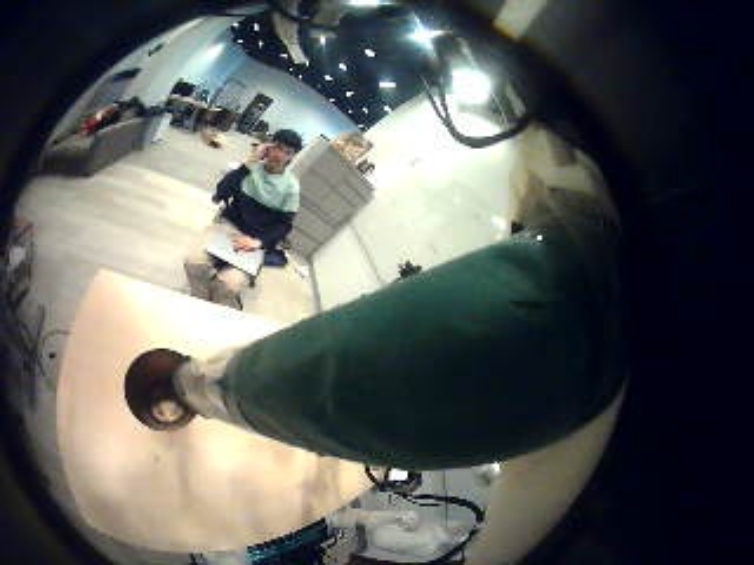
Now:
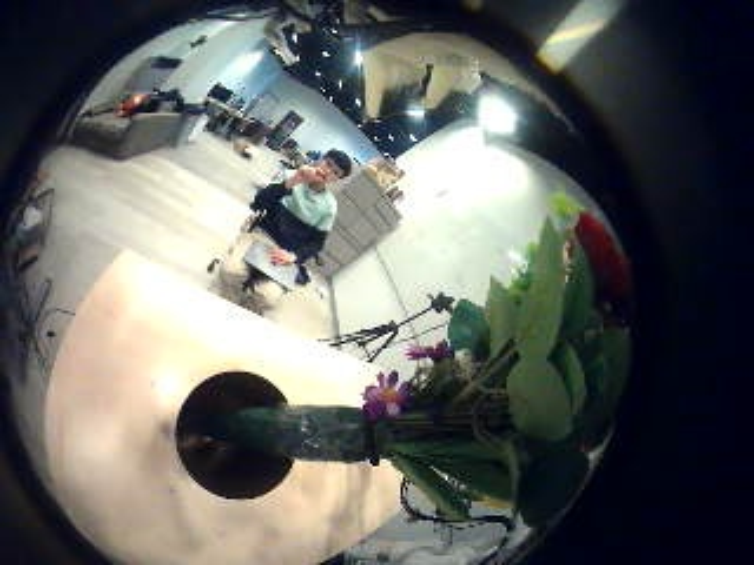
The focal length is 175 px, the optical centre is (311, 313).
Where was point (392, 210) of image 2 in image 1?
[364, 183]
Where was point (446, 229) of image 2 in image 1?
[419, 197]
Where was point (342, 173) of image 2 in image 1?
[293, 153]
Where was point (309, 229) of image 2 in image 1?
[273, 212]
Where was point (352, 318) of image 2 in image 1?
[332, 294]
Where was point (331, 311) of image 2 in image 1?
[312, 290]
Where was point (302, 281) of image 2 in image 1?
[280, 263]
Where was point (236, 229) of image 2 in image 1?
[209, 222]
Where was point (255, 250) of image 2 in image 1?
[217, 240]
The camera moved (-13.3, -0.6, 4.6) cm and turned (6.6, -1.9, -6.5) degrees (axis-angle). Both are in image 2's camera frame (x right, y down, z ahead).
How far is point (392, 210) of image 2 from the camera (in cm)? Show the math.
Match in image 1: (364, 183)
Lens distortion: too large to triangulate
Depth by eye ≈ 179.3 cm
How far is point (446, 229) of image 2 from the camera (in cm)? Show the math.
Match in image 1: (419, 197)
Lens distortion: too large to triangulate
Depth by eye ≈ 137.6 cm
